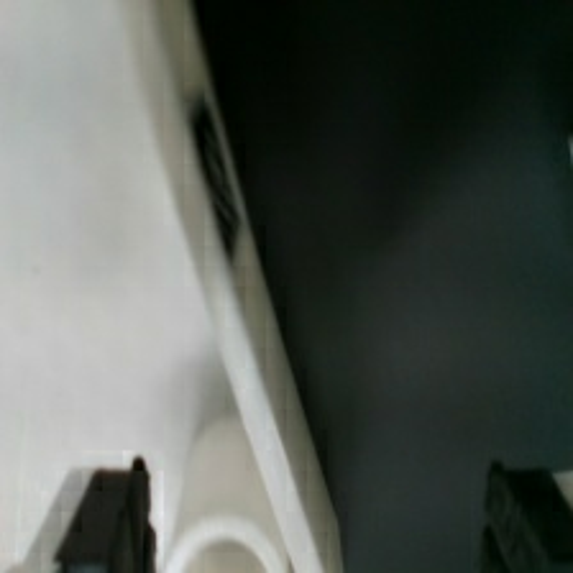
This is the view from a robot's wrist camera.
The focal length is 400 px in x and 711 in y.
Q1. From this vantage point, how far off is the spot at pixel <72, 52>?
(A) 10.2 centimeters
(B) 14.6 centimeters
A1. (A)

Q2. does the spot at pixel <216, 510> exceed 6.8 centimeters in distance from the camera
(A) No
(B) Yes
A2. (B)

Q3. How far is it from the spot at pixel <239, 182> over to the spot at pixel <259, 195>?
A3. 0.6 centimeters

Q4. I want to know how far the spot at pixel <172, 369> is from the camera.
(A) 12.5 centimeters
(B) 6.9 centimeters
A4. (A)

Q5. What's the depth of the spot at pixel <259, 195> in this frame?
(A) 6.7 centimeters
(B) 11.7 centimeters
A5. (B)

Q6. how far away is the spot at pixel <262, 52> from the spot at pixel <172, 369>
(A) 6.0 centimeters
(B) 3.7 centimeters
A6. (A)

Q7. How far is the spot at pixel <72, 52> located from the spot at pixel <216, 510>?
(A) 5.4 centimeters
(B) 7.8 centimeters
A7. (B)

Q8. I want to know how far the spot at pixel <262, 52> is from the camera.
(A) 10.9 centimeters
(B) 17.8 centimeters
A8. (A)

